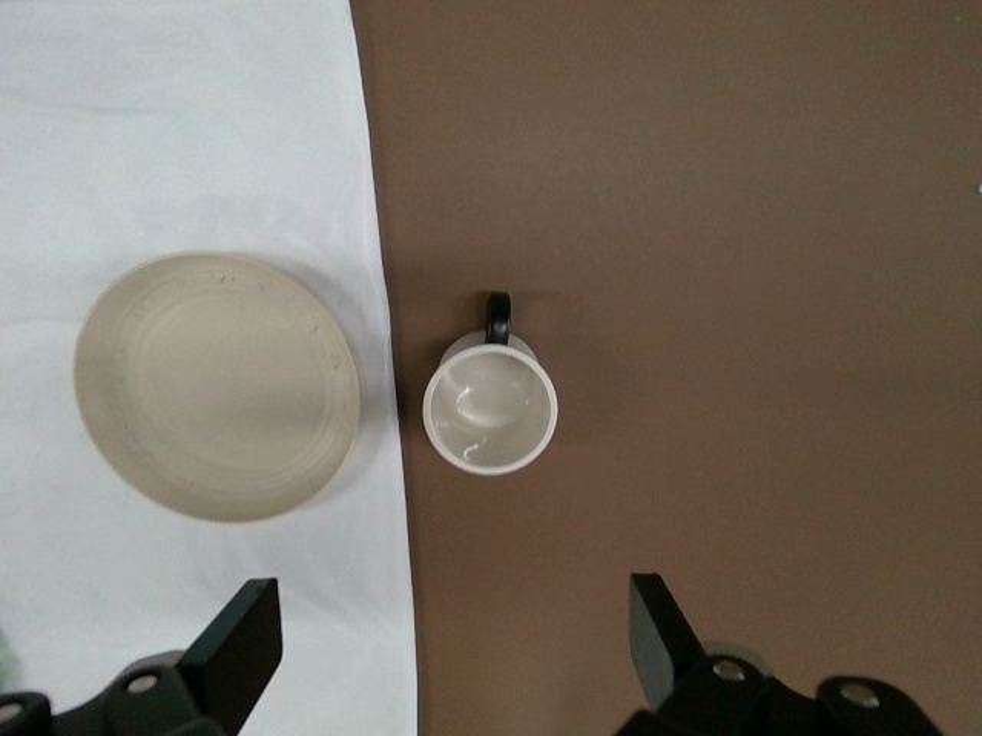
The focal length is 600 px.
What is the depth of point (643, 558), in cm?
54.6
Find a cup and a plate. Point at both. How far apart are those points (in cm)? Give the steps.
Cup: pixel (488, 402), depth ≈ 50.6 cm
Plate: pixel (217, 379), depth ≈ 49.2 cm
Gap across the image ≈ 22.7 cm
Depth gap = 50.6 − 49.2 = 1.4 cm
Distance = √(gap across the image² + depth gap²) = √(22.7² + 1.4²) = 22.7 cm
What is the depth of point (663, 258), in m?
0.478
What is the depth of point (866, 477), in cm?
52.8
